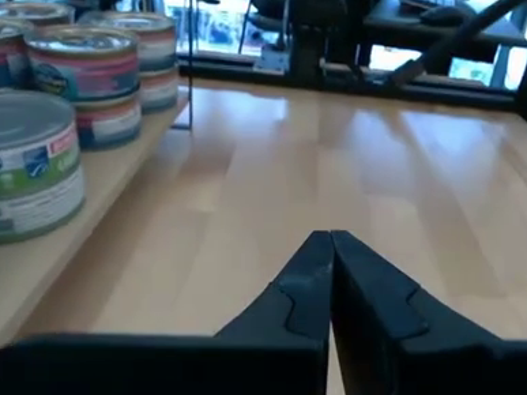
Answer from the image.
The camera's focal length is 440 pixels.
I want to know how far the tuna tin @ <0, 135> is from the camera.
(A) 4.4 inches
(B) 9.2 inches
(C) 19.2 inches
(B)
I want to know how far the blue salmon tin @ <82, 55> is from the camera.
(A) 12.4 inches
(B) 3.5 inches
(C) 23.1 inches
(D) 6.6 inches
(A)
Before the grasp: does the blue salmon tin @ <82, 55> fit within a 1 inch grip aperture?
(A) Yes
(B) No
(B)
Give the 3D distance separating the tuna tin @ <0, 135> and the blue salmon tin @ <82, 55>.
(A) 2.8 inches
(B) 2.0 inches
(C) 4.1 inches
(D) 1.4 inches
(C)
